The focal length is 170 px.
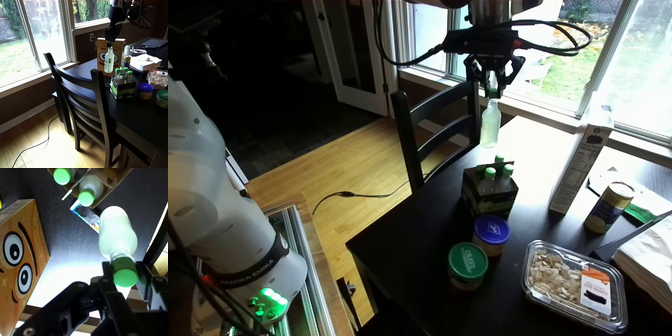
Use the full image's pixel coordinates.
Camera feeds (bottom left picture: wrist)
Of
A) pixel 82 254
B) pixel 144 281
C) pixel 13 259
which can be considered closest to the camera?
pixel 144 281

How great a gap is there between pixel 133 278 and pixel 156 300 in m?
0.033

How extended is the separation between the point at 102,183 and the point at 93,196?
7.5 cm

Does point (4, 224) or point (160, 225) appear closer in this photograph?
point (4, 224)

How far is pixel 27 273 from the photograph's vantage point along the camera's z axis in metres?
0.416

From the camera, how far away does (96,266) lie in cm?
57.1

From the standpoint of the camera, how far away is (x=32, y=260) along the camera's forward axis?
43.9 cm

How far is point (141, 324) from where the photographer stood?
8.5cm

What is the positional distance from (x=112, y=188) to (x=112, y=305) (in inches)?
10.78

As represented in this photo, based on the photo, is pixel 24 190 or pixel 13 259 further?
pixel 24 190

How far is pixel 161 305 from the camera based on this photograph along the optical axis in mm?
99

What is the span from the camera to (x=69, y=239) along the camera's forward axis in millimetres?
523

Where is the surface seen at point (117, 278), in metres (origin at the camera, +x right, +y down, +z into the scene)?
(0.029, 0.022, 0.143)

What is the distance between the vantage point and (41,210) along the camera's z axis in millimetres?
481

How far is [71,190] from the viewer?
1.044 ft

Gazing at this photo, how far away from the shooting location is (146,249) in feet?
1.649

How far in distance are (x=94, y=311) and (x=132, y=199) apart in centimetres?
37.0

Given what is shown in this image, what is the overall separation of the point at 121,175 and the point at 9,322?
36.8 cm

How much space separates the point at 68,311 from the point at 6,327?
0.969 ft

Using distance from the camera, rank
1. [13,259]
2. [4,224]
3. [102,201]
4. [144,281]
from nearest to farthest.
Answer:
[144,281] → [4,224] → [13,259] → [102,201]

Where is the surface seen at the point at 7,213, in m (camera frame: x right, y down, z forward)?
(-0.164, -0.083, 0.378)

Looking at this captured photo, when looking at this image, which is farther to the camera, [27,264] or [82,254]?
[82,254]

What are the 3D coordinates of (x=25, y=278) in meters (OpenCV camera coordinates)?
(-0.136, 0.061, 0.407)
